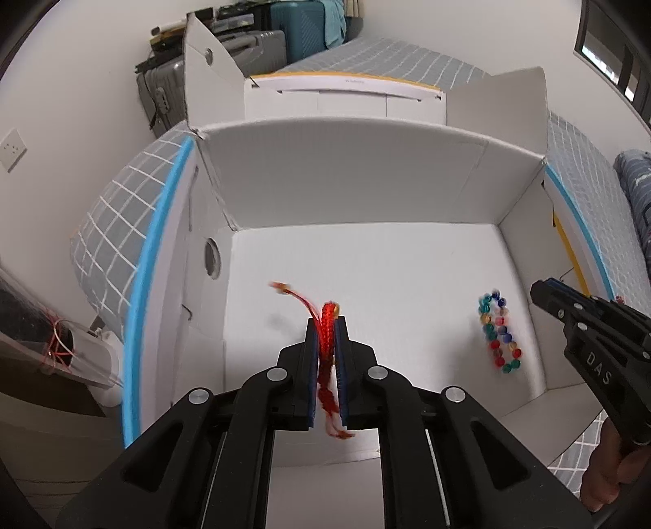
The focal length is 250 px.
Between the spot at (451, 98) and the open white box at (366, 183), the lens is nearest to the open white box at (366, 183).
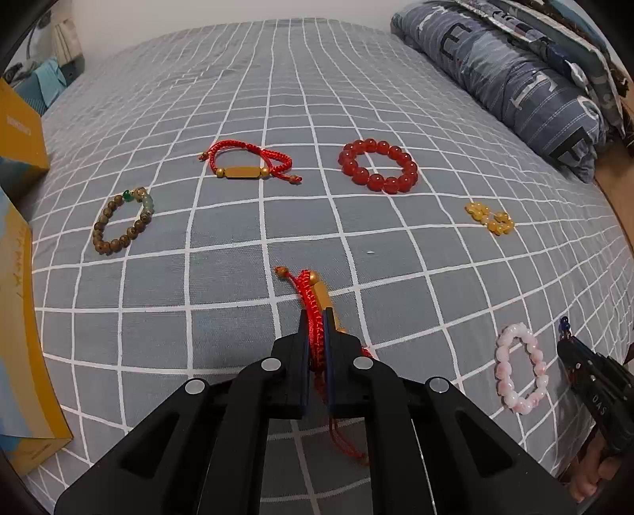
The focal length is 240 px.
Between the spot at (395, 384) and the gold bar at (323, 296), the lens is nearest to the spot at (395, 384).
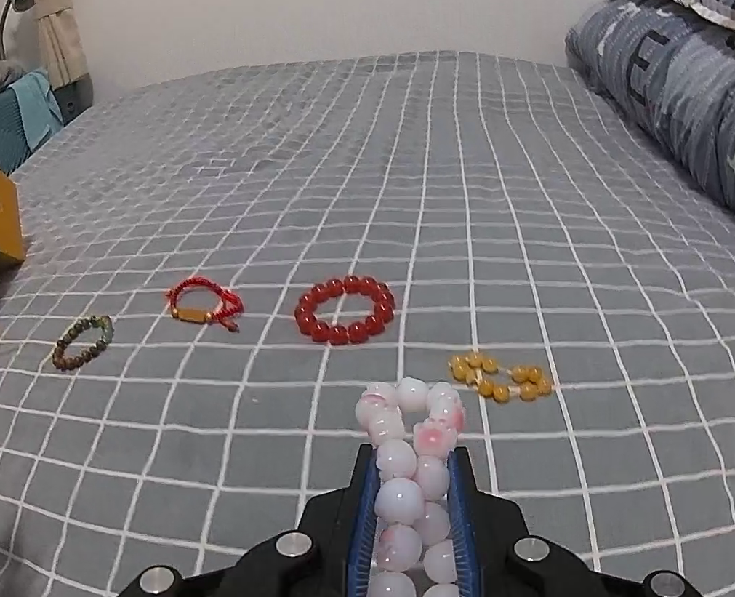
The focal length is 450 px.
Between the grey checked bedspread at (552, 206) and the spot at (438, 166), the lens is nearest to the grey checked bedspread at (552, 206).
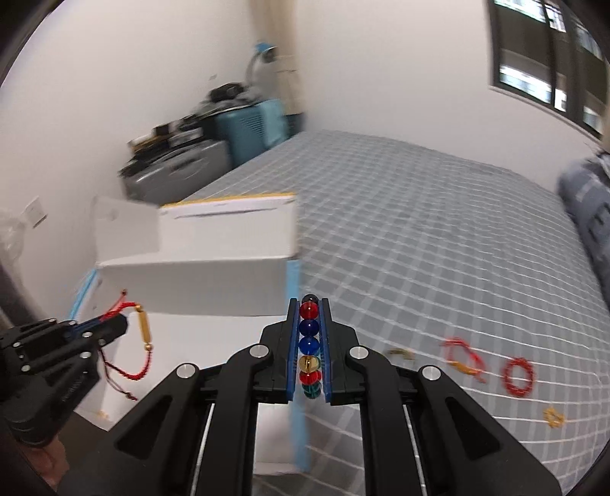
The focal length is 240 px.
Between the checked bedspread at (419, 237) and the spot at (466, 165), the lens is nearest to the checked bedspread at (419, 237).
